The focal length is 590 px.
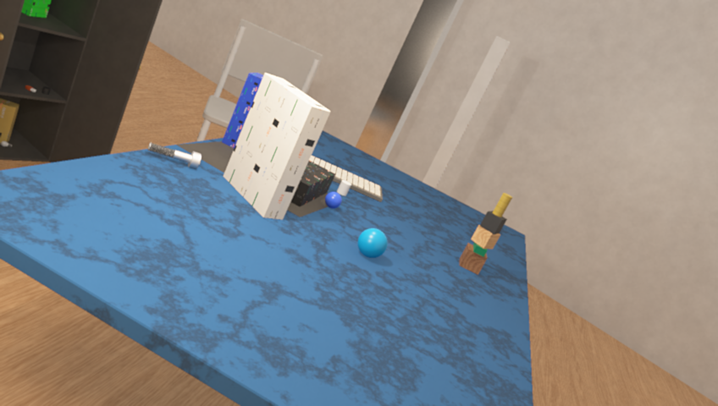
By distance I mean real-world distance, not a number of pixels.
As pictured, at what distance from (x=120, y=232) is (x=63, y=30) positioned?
1.747 meters

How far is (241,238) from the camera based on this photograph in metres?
1.140

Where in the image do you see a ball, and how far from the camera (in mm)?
(333, 200), 1520 mm

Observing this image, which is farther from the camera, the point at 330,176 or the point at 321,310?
the point at 330,176

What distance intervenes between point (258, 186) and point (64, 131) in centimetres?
156.3

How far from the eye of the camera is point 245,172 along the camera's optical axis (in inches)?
52.93

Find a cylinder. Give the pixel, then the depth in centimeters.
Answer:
(502, 205), 153.6 centimeters

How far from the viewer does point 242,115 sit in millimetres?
1626

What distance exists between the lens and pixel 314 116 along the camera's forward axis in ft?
4.027

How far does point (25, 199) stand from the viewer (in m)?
0.924

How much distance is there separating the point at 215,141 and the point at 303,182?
13.85 inches

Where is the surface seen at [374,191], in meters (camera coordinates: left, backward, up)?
(-0.048, -1.838, 0.035)

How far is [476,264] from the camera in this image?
1568 millimetres

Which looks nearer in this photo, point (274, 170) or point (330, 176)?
point (274, 170)

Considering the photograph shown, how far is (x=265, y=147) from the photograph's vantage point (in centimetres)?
130.4

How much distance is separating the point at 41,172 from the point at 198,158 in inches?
14.76

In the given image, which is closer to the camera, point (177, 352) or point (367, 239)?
point (177, 352)

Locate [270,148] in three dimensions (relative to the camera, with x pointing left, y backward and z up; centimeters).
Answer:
(19.2, -129.1, 11.9)

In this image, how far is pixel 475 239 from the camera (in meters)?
1.567

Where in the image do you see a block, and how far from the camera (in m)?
[472, 260], 1.567 m
